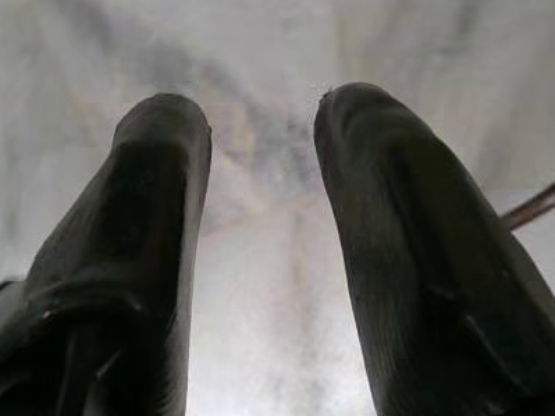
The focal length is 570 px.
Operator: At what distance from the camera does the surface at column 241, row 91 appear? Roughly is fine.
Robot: 63cm
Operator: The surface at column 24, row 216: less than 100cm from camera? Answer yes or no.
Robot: yes
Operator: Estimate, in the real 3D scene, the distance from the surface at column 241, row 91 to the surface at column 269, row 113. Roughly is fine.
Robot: 4cm
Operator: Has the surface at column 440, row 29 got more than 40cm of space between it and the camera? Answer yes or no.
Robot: yes
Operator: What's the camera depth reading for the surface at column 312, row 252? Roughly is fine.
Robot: 66cm
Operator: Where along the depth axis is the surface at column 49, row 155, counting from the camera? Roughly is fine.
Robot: 60cm
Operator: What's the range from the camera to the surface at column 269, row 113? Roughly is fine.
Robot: 64cm
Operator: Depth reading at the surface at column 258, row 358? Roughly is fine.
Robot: 66cm
